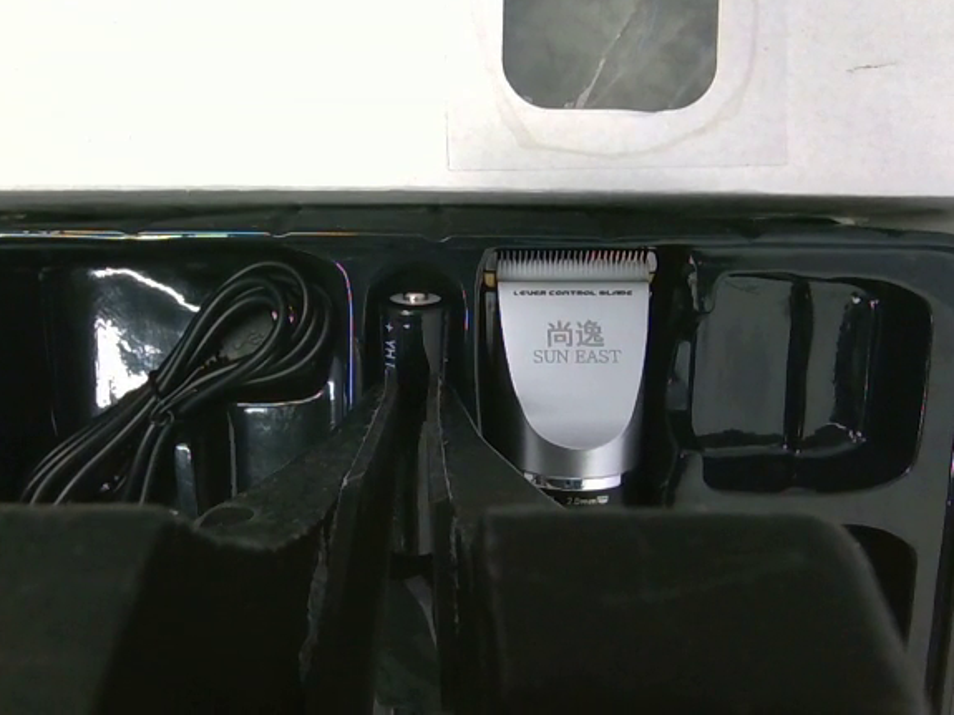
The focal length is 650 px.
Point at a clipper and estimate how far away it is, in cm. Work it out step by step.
Pixel: (573, 307)
Opposite edges: (497, 372), (642, 376)
Size in the image = √((642 - 497)² + (376 - 372)²) = 145 px
Physical size ≈ 3.6 cm
Depth = focal length × physical size / size in the image = 650 × 3.6 / 145 = 16.1 cm
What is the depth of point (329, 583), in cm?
7.0
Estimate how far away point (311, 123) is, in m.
0.135
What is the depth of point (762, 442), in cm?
16.2
